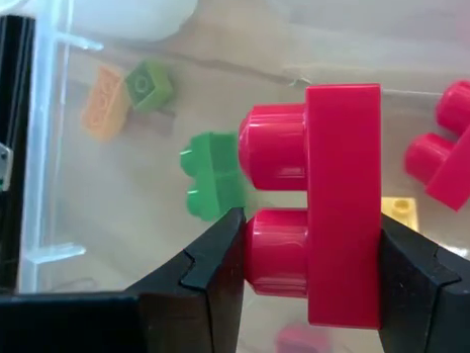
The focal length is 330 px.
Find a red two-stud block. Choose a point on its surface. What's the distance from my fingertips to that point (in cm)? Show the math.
Where the fingertips would meet: at (308, 227), depth ≈ 10.9 cm
Red two-stud block: at (318, 202), depth ≈ 8.5 cm
Ahead = object depth − fingertip depth = 8.5 − 10.9 = -2.4 cm
Right of the fingertips ≈ 0.0 cm
Down from the fingertips ≈ -1.0 cm
Straight-line distance = √(ahead² + right² + down²) = √((-2.4)² + 0.0² + (-1.0)²) = 2.6 cm
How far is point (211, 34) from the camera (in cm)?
26.9
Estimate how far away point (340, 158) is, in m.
0.084
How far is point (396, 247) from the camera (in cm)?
7.5
